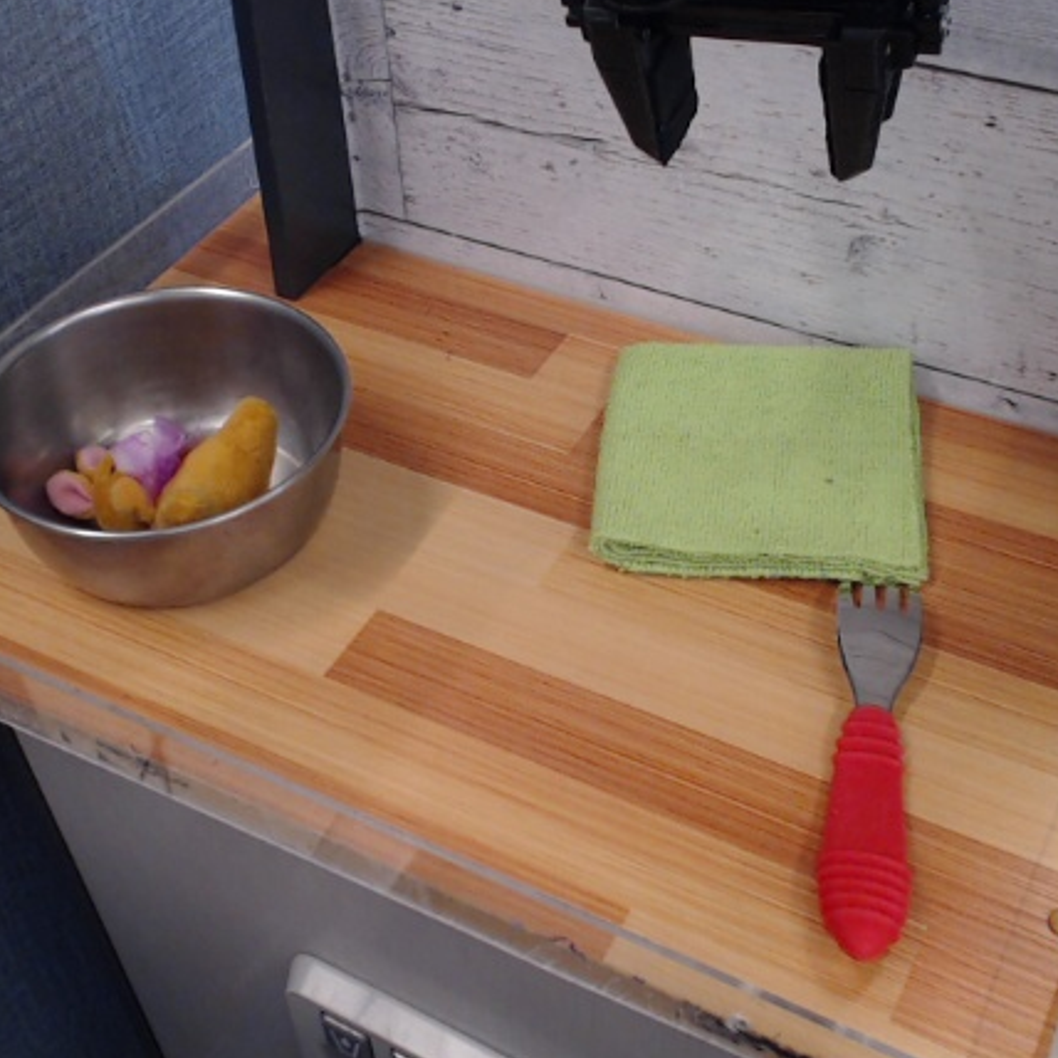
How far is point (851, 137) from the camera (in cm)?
39.1
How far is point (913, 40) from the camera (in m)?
0.369
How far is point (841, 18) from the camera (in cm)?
37.1
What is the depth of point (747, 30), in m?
0.385
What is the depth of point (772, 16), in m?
0.379
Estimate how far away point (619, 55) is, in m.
0.396
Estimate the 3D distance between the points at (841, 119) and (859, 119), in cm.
0.5
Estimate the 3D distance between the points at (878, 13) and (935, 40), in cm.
1.7
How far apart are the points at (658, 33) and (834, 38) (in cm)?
5.2
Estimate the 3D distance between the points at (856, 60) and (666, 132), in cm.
6.9
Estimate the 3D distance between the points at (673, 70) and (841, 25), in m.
0.065
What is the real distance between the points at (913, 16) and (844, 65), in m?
0.020
